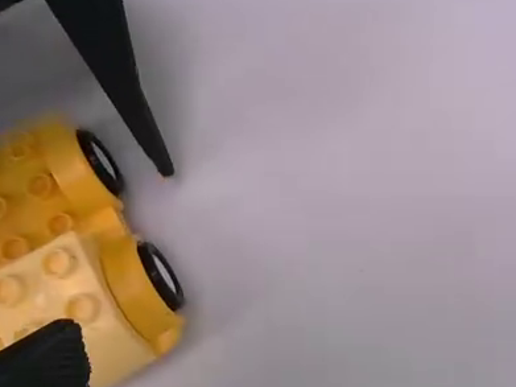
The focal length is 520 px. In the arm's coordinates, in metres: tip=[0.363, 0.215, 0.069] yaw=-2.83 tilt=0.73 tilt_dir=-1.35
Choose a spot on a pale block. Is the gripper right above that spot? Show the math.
Pale block: at (64, 296)
Going straight down, the gripper lands at: (310, 323)
Gap right in the image ≈ -0.076 m
Gap up in the image ≈ 0.010 m
Image right, in the arm's axes = (cos(yaw), sin(yaw)) = (cos(-2.83), sin(-2.83)) = (-0.952, -0.307)
Image up, in the arm's axes = (-sin(yaw), cos(yaw)) = (0.307, -0.952)
Move = gap right × image right + gap up × image up = -0.076 × (-0.952, -0.307) + 0.010 × (0.307, -0.952) = (0.075, 0.014) m
New position = tip + move = (0.363, 0.215) + (0.075, 0.014) = (0.438, 0.229) m
Length of the move = √(0.075² + 0.014²) = 0.076 m
Lined up (within 0.02 m)? 0.076 ≥ 0.02, so no
